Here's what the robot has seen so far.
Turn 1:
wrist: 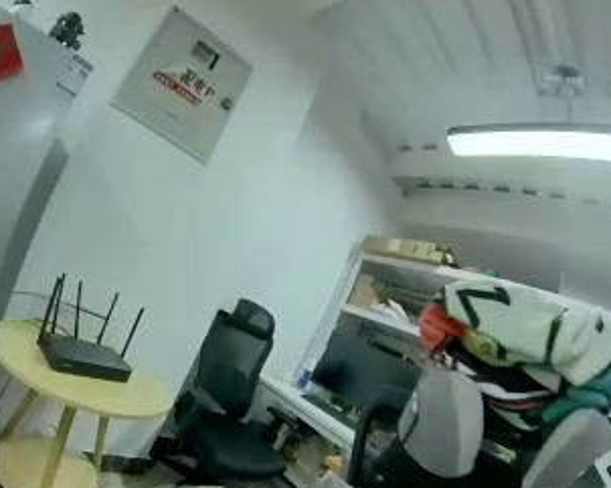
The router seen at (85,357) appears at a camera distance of 612 millimeters.
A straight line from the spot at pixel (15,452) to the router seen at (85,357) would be 527 millimeters long.
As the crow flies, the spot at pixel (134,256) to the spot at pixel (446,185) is 3189 millimeters.
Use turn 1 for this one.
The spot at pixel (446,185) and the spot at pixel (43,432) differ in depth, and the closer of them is the spot at pixel (43,432).
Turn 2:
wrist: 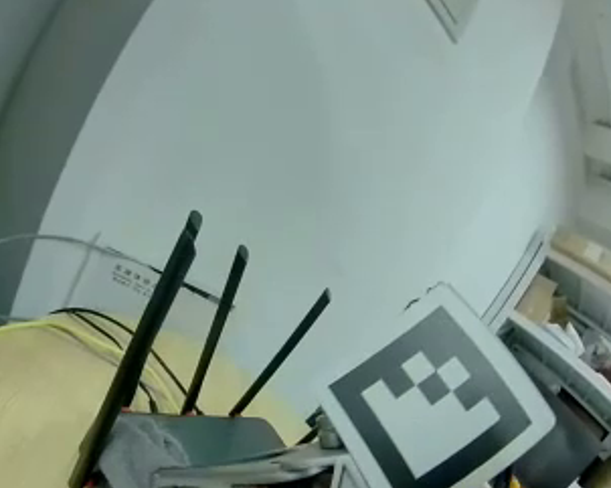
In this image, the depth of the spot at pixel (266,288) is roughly 658 millimeters.
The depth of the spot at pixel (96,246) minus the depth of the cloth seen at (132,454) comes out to 294 millimeters.
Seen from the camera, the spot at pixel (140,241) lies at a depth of 480 millimeters.
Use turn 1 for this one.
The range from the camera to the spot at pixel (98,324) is 994 millimeters.
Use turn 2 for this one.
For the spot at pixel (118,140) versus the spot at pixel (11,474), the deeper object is the spot at pixel (118,140).
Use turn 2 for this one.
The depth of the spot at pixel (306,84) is 570 millimeters.
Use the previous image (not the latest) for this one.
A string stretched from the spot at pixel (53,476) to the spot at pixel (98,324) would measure 643 millimeters.
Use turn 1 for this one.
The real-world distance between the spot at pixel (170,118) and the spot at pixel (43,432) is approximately 1496 millimeters.
